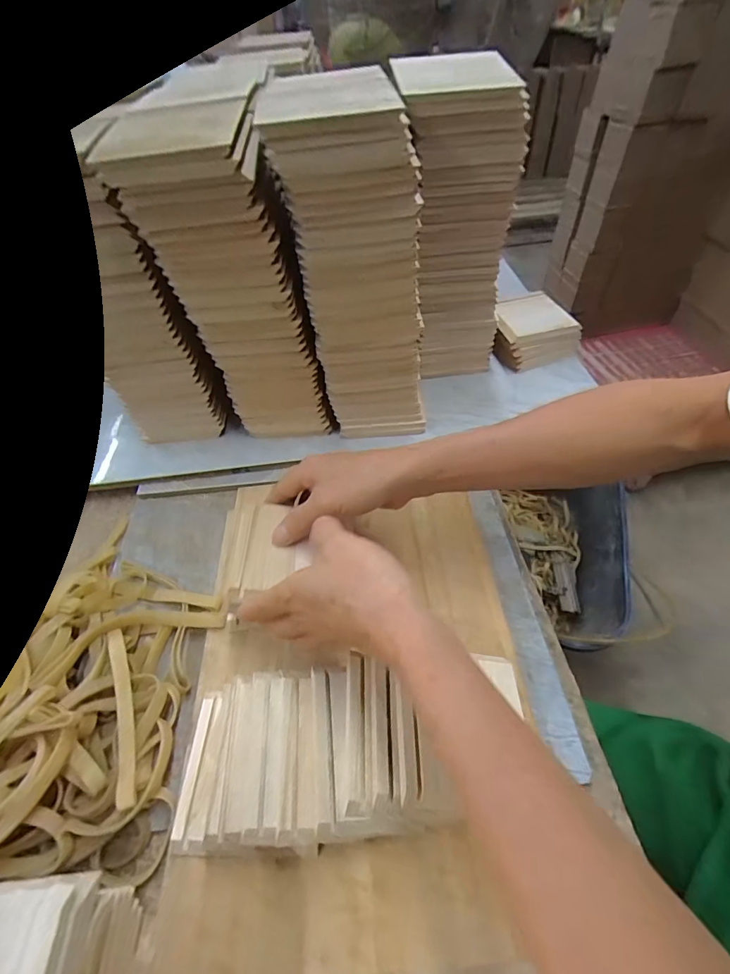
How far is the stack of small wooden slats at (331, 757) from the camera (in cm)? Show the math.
Edge pixels: (170, 840), (449, 788)
Actual span ≈ 19.2 cm
Apparent span = √((449 - 170)² + (840 - 788)²) = 284 px
Focal length ≈ 430 px
Depth = focal length · actual span / apparent span = 430 · 19.2 / 284 = 29.1 cm
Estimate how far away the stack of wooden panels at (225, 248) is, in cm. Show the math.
Edge pixels: (190, 68), (260, 436)
Actual span ≈ 35.9 cm
Apparent span = √((260 - 190)² + (436 - 68)²) = 375 px
Depth = focal length · actual span / apparent span = 430 · 35.9 / 375 = 41.2 cm
